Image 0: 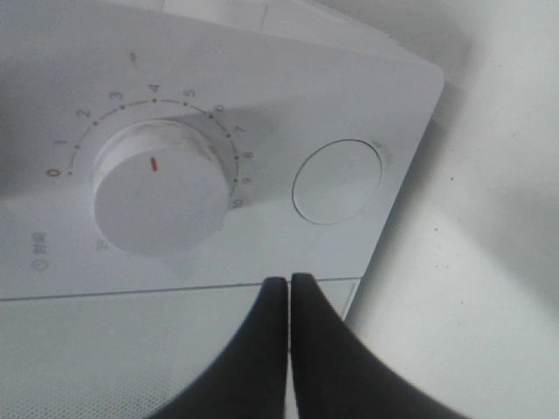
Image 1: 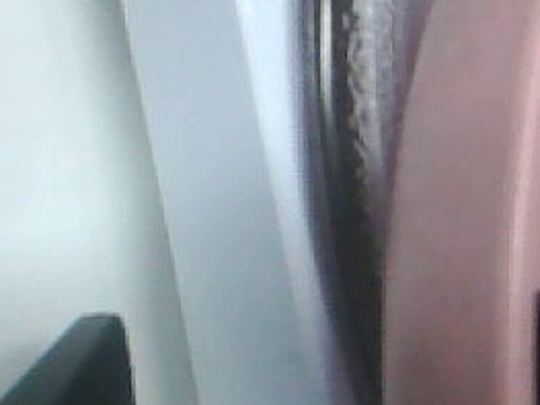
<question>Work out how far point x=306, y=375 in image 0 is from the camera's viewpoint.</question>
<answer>7.8cm</answer>
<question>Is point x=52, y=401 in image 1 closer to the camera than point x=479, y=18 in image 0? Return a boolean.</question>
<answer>true</answer>
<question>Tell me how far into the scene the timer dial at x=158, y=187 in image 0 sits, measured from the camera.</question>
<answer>11.8cm</answer>
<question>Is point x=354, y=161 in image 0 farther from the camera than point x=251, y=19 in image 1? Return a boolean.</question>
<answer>true</answer>
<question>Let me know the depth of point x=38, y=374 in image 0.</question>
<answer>15.9cm</answer>
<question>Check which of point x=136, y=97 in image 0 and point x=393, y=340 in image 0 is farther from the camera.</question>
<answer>point x=393, y=340 in image 0</answer>
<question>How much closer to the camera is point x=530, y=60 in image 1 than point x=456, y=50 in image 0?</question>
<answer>8.5cm</answer>
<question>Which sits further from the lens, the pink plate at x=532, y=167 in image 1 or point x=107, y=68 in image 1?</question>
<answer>point x=107, y=68 in image 1</answer>
